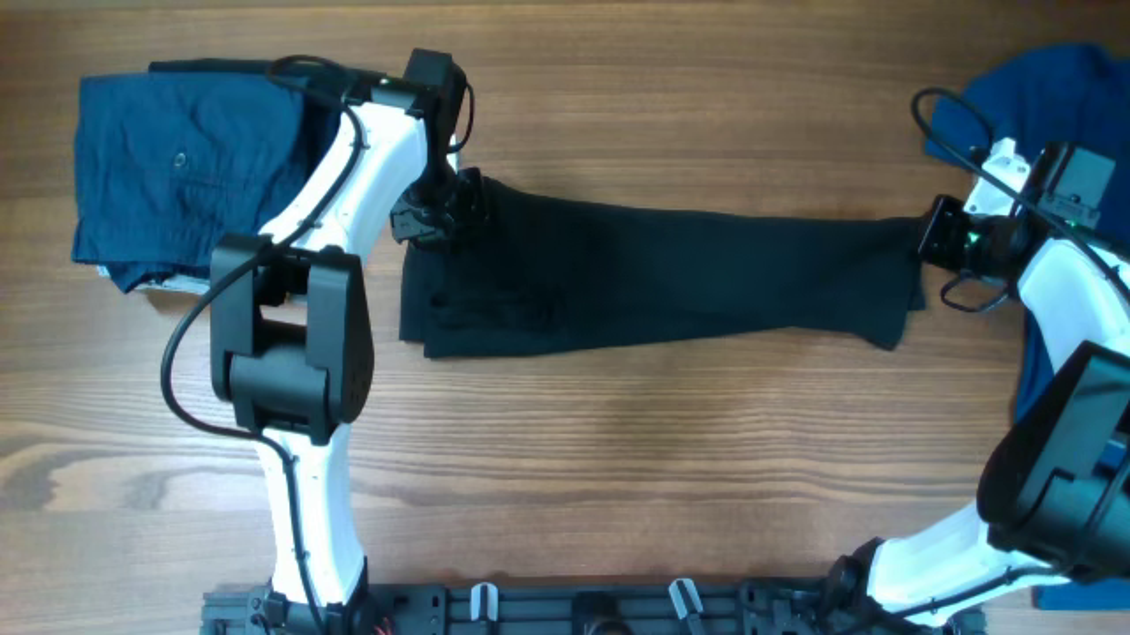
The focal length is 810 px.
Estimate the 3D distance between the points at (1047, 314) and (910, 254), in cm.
24.2
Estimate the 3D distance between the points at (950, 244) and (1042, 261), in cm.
18.3
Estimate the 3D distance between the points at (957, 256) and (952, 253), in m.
0.008
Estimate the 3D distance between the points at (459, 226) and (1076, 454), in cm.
56.5
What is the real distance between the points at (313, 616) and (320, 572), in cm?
5.3
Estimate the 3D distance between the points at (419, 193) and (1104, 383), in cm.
55.9
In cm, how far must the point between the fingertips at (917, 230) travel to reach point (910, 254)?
9.7
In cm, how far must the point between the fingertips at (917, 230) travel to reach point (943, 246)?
10.3
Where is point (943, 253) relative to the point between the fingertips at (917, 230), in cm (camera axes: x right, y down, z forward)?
-1.5, 3.3, -9.6
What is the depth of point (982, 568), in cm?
54.6
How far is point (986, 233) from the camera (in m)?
0.758
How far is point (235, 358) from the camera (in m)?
0.534
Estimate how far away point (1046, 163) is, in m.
0.706
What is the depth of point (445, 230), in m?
0.824
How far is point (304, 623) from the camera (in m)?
0.679
